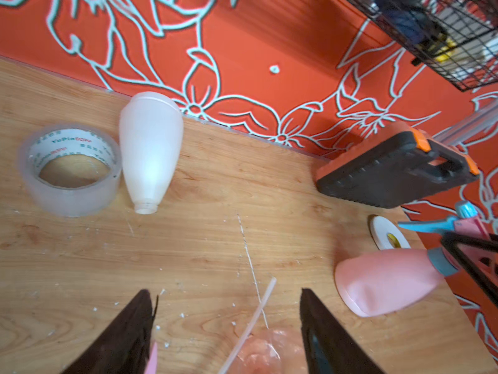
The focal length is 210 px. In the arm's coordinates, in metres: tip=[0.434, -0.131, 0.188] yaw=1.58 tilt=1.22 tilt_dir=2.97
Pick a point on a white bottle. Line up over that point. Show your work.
White bottle: at (150, 126)
Where the gripper would land: (155, 340)
Offset right in the picture ≈ -0.064 m
Offset up in the picture ≈ 0.194 m
Picture right, in the arm's axes = (cos(yaw), sin(yaw)) = (cos(1.58), sin(1.58)) = (-0.009, 1.000)
Picture up, in the arm's axes = (-sin(yaw), cos(yaw)) = (-1.000, -0.009)
Move = offset right * picture right + offset up * picture up = -0.064 * (-0.009, 1.000) + 0.194 * (-1.000, -0.009) = (-0.193, -0.066) m
New position = tip + move = (0.434, -0.131) + (-0.193, -0.066) = (0.241, -0.197) m
Distance to move = sqrt((-0.193)^2 + (-0.066)^2) = 0.204 m
Lined up already (within 0.02 m)? 0.204 >= 0.02, so no
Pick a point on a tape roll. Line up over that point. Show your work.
Tape roll: at (63, 139)
Where the gripper would land: (155, 340)
Offset right in the picture ≈ -0.154 m
Offset up in the picture ≈ 0.175 m
Picture right, in the arm's axes = (cos(yaw), sin(yaw)) = (cos(1.58), sin(1.58)) = (-0.009, 1.000)
Picture up, in the arm's axes = (-sin(yaw), cos(yaw)) = (-1.000, -0.009)
Move = offset right * picture right + offset up * picture up = -0.154 * (-0.009, 1.000) + 0.175 * (-1.000, -0.009) = (-0.174, -0.156) m
New position = tip + move = (0.434, -0.131) + (-0.174, -0.156) = (0.260, -0.287) m
Distance to move = sqrt((-0.174)^2 + (-0.156)^2) = 0.234 m
Lined up already (within 0.02 m)? 0.234 >= 0.02, so no
